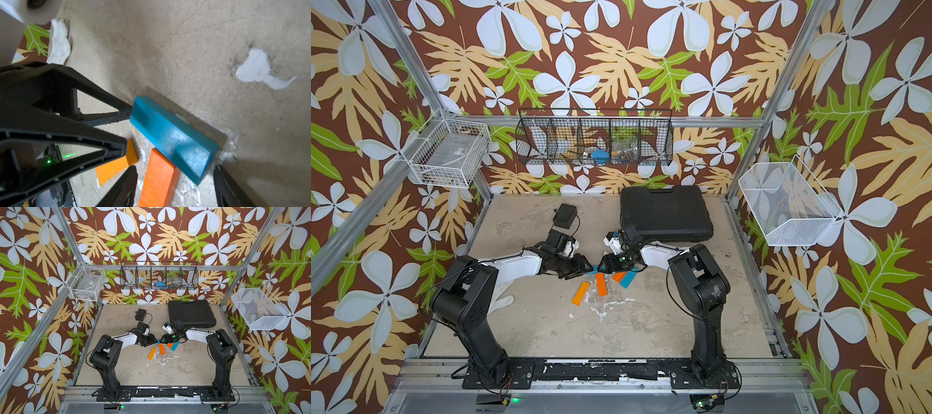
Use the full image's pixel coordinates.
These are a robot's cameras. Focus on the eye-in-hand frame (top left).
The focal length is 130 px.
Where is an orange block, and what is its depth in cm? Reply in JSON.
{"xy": [156, 182], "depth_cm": 11.8}
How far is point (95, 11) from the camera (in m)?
0.22
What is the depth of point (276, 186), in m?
0.08
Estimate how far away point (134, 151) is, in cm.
15.7
